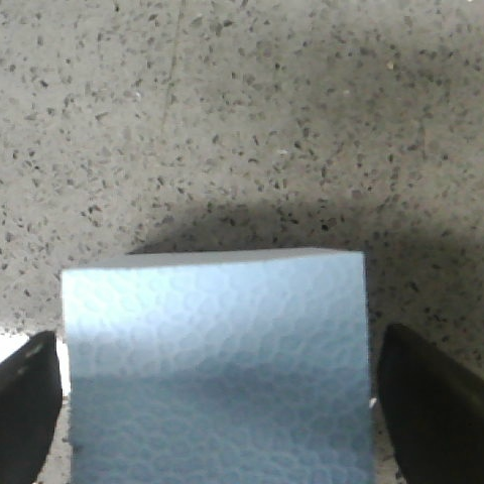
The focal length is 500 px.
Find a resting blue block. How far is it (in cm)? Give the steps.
Position in the image: (220, 362)
Edges: (70, 376), (367, 364)
Span in pixels = sqrt((367 - 70)**2 + (376 - 364)**2) = 297 px
True span ~ 5.8 cm
Depth = focal length * true span / span in pixels = 500 * 5.8 / 297 = 9.8 cm
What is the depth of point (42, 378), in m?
0.103
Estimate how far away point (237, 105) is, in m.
0.159
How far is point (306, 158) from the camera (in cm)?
15.8
